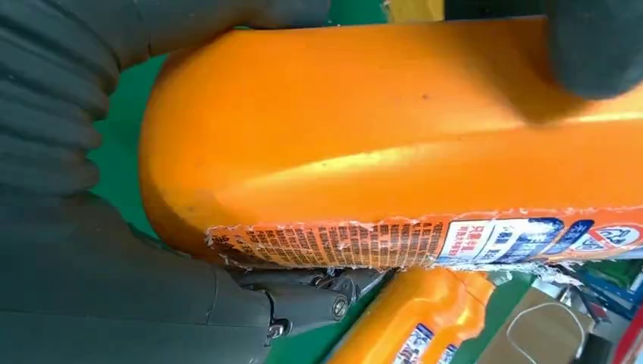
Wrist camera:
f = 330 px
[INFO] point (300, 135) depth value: 3 inches.
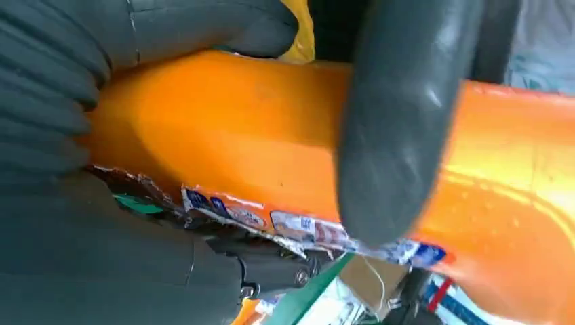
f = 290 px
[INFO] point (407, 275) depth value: 28 inches.
